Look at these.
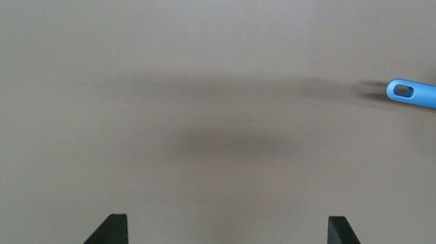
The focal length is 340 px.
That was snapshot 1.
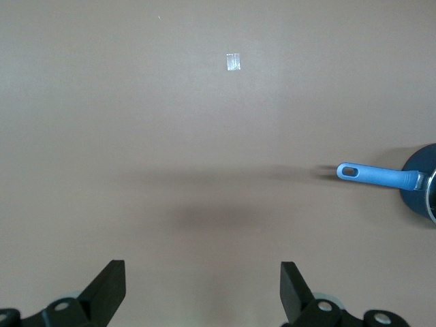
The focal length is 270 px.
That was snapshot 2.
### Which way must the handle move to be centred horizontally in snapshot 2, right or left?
left

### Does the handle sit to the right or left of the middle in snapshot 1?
right

